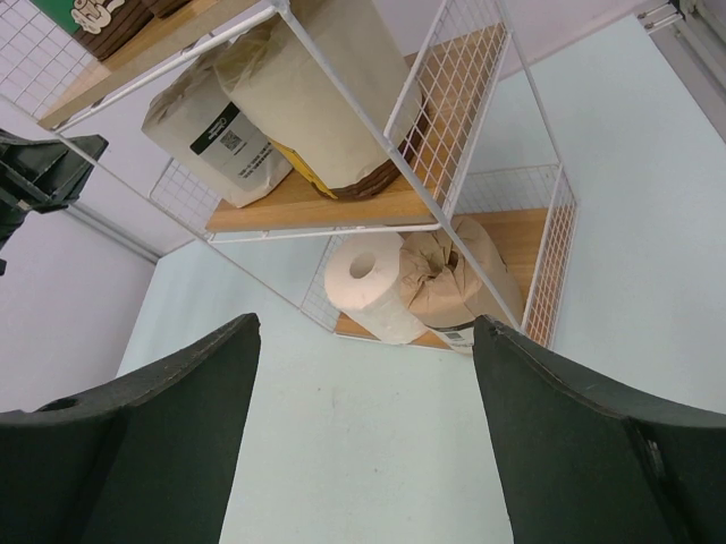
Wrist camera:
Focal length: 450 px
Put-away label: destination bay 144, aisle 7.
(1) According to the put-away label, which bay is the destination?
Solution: Bay 144.
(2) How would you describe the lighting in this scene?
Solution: Bright and fairly even.
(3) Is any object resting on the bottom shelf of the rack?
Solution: Yes, there is.
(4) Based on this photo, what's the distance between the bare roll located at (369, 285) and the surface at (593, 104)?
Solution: around 39.2 cm
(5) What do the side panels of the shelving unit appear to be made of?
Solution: They appear to be made of white-coated metal wire.
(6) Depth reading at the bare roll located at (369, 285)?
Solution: around 48.3 cm
